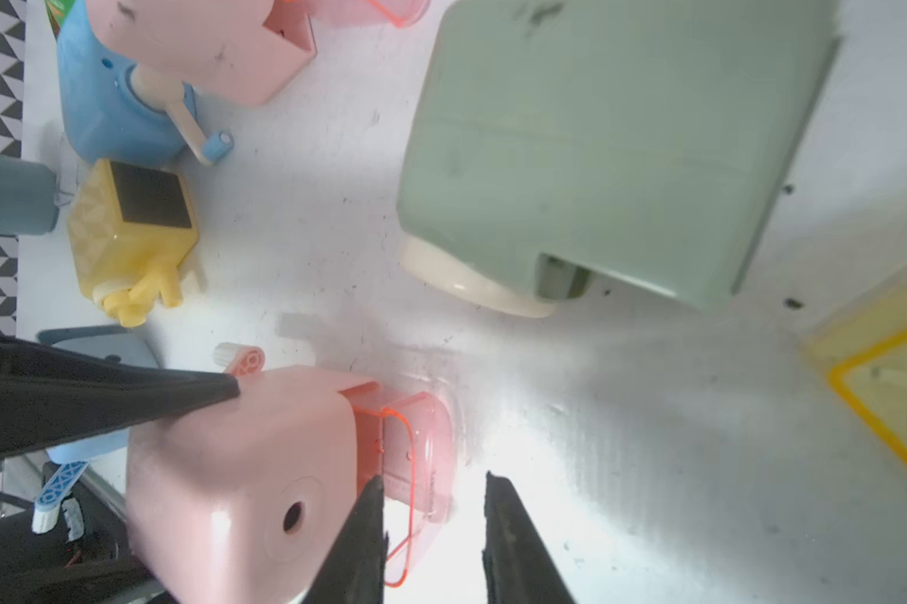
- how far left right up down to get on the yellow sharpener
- Left: 15.8 centimetres and up: 0.6 centimetres
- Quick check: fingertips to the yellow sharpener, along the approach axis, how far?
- About 13.7 centimetres
